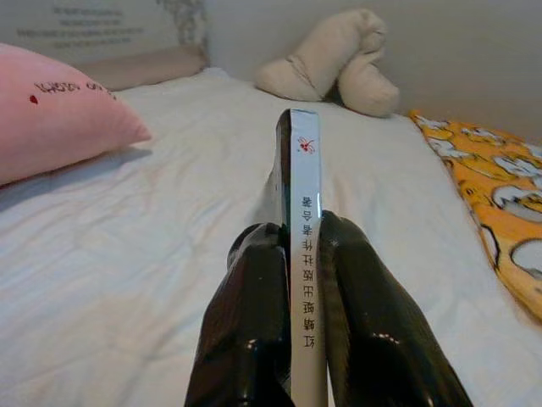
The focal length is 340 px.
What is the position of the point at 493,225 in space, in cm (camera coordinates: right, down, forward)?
(34.5, 3.8, 52.6)

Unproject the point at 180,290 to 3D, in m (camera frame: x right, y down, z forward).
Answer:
(-0.081, 0.082, 0.316)

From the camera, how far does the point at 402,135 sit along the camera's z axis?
96.2 centimetres

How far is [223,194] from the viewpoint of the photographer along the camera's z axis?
19.15 inches

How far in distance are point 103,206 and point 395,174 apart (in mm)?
530

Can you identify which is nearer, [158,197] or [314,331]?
[314,331]

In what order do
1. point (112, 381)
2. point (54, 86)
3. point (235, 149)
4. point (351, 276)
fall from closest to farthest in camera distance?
point (351, 276) < point (112, 381) < point (54, 86) < point (235, 149)

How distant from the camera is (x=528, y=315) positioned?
1.214ft

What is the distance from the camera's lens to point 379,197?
1.883 ft

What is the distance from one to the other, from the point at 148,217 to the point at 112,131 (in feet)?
0.48

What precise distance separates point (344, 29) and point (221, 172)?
2.607 ft

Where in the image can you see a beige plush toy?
(334, 59)

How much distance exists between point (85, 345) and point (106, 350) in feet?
0.06

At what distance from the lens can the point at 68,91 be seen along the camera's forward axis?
0.41 m

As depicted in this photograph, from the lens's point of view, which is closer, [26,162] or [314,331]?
[314,331]

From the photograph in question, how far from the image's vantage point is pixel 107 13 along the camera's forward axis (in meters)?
0.82

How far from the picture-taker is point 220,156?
60.5 cm

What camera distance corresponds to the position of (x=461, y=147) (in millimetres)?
919

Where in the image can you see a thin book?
[303,204]
